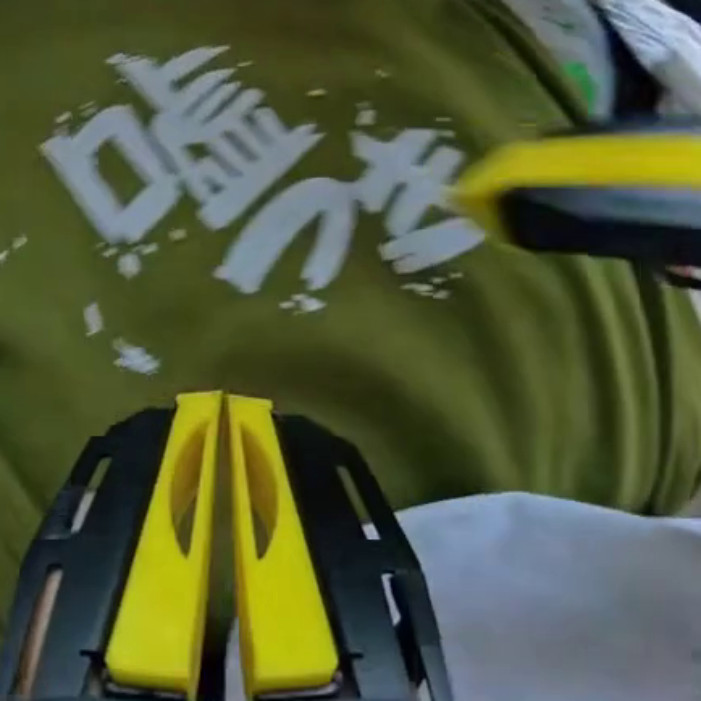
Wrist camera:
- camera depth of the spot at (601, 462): 31.6 centimetres
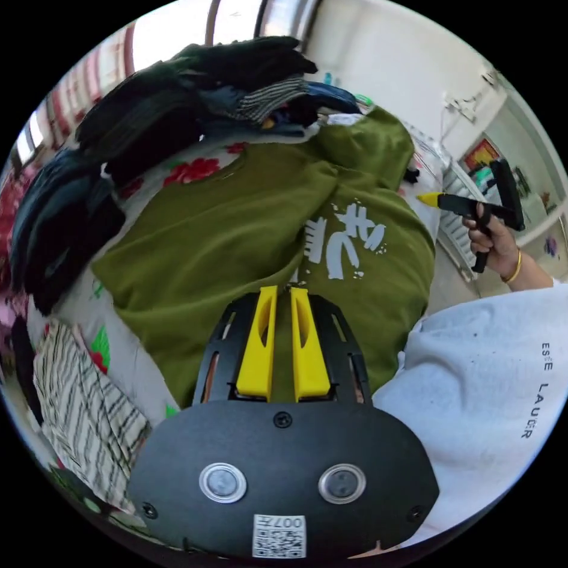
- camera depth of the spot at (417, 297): 25.7 centimetres
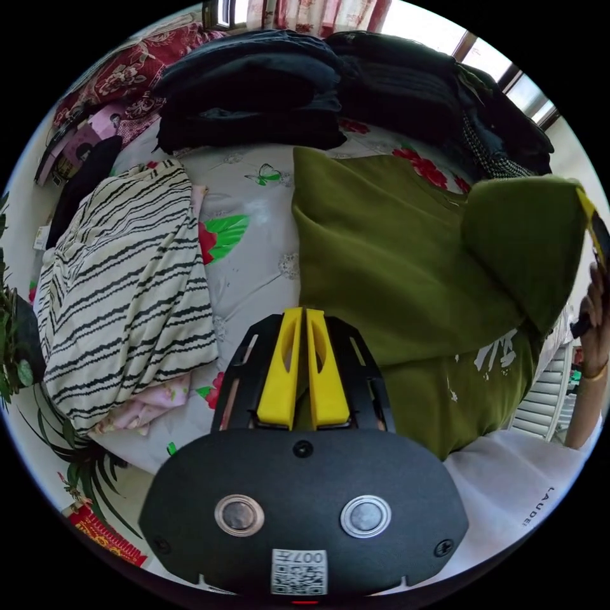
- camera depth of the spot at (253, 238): 21.1 centimetres
